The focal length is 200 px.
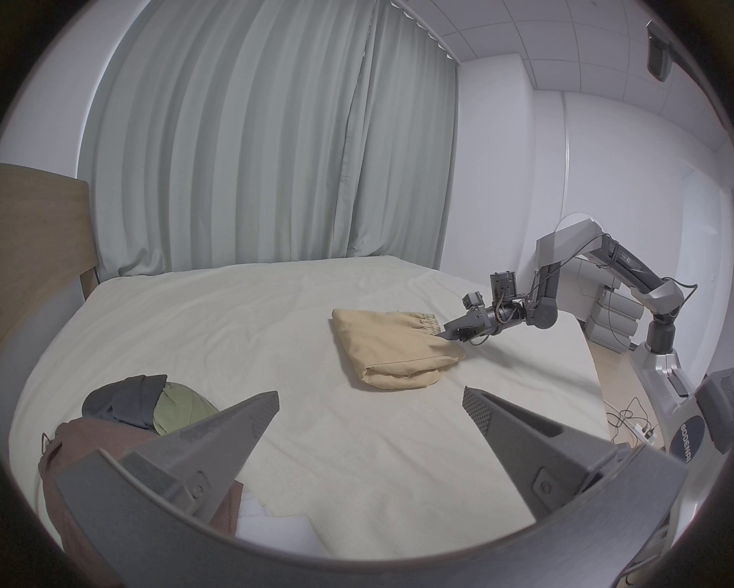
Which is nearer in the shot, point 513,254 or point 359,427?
point 359,427

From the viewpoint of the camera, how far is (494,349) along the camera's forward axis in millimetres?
446

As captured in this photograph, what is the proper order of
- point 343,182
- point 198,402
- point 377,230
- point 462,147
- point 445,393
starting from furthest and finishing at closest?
1. point 462,147
2. point 377,230
3. point 343,182
4. point 445,393
5. point 198,402

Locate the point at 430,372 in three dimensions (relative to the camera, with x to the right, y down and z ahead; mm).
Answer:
(116, 142, 342)

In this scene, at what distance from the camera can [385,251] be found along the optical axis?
1.69 metres

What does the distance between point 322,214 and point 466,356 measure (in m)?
1.19

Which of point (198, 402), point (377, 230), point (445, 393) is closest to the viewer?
point (198, 402)

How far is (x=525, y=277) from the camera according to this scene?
1.85 m

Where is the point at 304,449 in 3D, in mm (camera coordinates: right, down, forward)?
(-77, 191, 199)

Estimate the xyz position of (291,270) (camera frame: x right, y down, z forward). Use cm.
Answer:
(-37.7, -12.0, 95.5)

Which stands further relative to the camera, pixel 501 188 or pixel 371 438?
pixel 501 188

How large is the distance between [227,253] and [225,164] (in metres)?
0.46

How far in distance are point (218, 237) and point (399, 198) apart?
136.5 cm

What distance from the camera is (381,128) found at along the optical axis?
3.922 ft

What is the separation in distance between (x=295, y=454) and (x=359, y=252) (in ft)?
4.61

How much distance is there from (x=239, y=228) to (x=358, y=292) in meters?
0.76

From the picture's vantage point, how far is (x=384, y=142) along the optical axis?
1263 mm

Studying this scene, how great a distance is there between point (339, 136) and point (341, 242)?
0.71 metres

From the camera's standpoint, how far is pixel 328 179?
1.17m

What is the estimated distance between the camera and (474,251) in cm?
199.9

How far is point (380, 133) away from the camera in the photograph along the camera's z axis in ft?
3.96

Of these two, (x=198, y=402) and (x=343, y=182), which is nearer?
(x=198, y=402)

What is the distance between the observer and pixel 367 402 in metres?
0.28
